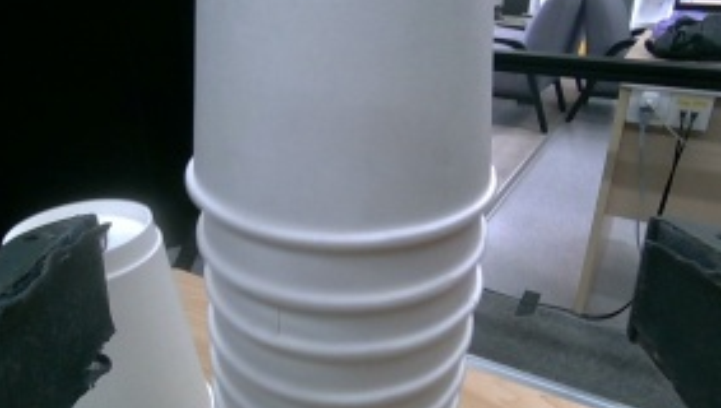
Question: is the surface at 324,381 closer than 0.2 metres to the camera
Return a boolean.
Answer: true

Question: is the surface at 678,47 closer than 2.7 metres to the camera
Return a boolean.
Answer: true

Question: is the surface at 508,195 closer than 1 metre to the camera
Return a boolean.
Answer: false

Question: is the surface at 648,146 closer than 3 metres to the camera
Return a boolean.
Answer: true

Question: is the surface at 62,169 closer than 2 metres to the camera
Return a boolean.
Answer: true

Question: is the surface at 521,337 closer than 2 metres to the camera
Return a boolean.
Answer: true

